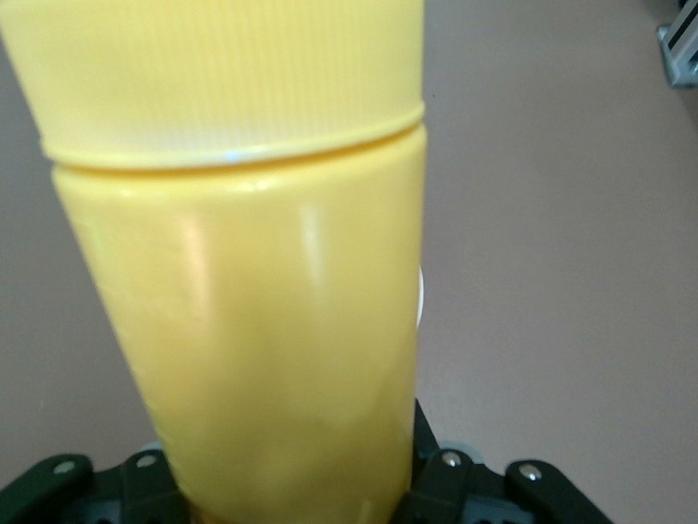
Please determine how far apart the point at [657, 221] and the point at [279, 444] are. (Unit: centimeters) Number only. 42.0
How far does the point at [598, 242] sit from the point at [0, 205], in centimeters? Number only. 55.2
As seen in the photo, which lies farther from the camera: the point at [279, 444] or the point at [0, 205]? point at [0, 205]
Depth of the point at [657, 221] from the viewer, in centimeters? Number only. 37.7
